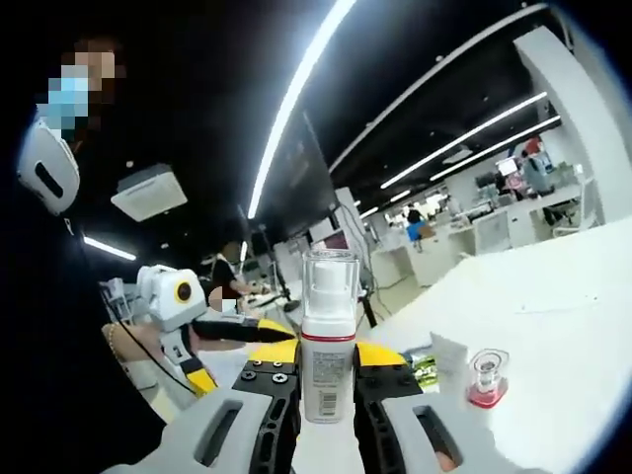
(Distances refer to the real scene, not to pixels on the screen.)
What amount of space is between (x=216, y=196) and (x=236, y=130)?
5.098ft

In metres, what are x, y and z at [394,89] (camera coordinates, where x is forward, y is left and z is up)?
(2.201, -0.921, 2.189)

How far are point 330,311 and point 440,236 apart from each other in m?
2.77

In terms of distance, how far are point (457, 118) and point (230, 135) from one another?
4051 mm

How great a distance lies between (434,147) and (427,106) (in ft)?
5.71

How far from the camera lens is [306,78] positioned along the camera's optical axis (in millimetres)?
1470

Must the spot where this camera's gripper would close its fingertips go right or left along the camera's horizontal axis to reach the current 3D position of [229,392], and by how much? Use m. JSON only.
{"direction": "left", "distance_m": 0.045}

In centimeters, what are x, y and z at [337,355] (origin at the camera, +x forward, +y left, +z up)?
(9.5, -0.4, -5.5)

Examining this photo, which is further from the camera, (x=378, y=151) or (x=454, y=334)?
(x=378, y=151)

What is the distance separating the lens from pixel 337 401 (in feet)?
0.33

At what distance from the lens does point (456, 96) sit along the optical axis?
2298 millimetres

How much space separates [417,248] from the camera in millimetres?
2880

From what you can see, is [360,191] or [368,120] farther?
[360,191]

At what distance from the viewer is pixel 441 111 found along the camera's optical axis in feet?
8.98

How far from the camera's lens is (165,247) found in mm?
3881

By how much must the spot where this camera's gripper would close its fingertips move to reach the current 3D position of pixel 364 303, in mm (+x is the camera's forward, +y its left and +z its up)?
(747, -147, -198)

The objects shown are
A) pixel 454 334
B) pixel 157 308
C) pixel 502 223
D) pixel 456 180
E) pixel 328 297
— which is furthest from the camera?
pixel 456 180

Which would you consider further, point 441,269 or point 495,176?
point 495,176

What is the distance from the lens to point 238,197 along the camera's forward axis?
3625 millimetres

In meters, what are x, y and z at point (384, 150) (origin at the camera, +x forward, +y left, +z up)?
(3.985, -1.187, 2.016)

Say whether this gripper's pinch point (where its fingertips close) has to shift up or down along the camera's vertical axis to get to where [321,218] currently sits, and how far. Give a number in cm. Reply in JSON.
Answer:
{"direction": "up", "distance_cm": 14.5}

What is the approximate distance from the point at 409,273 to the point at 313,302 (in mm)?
4179

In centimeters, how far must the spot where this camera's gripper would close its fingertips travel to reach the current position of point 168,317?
19.6

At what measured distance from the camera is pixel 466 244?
2138 millimetres

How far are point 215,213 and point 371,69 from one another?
150.11 inches

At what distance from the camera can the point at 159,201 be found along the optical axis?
2194 millimetres

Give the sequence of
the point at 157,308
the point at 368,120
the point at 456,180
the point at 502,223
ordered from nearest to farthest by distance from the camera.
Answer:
the point at 157,308 < the point at 502,223 < the point at 368,120 < the point at 456,180
